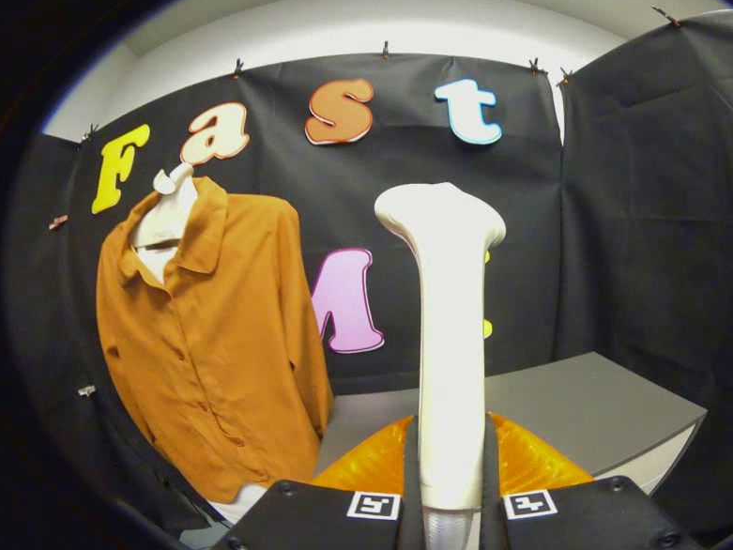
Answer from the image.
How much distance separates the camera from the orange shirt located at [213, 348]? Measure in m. About 0.385m
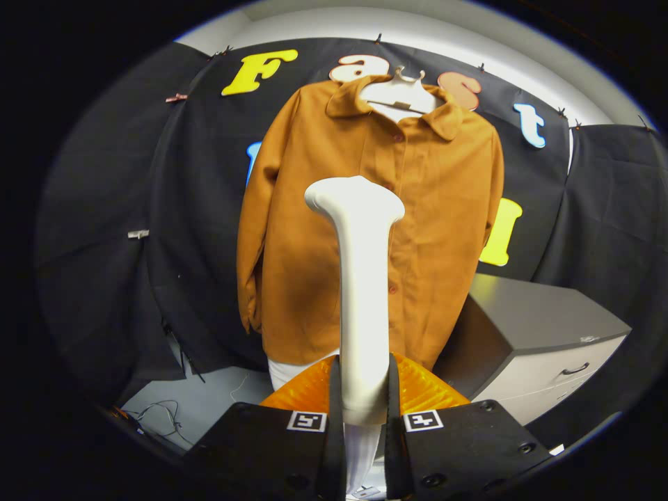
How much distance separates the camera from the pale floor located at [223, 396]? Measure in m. About 0.893m
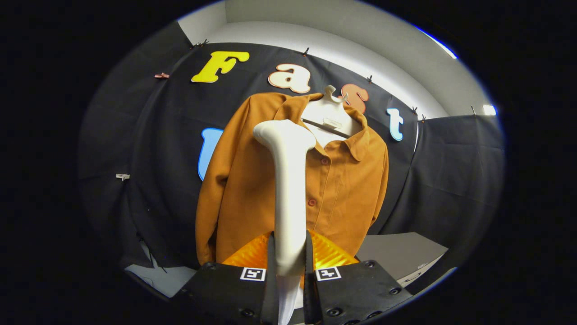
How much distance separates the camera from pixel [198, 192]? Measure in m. About 0.582m
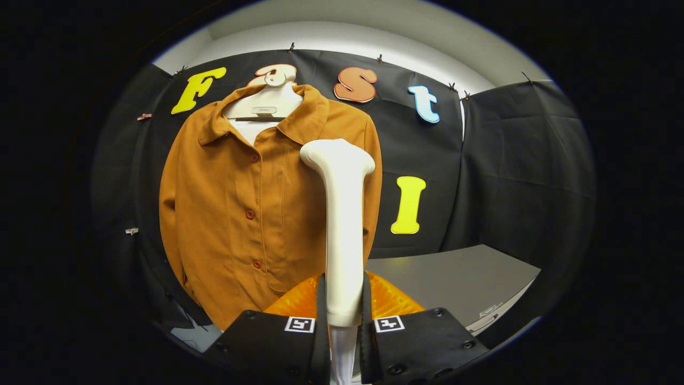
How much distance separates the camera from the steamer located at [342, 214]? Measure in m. About 0.132m
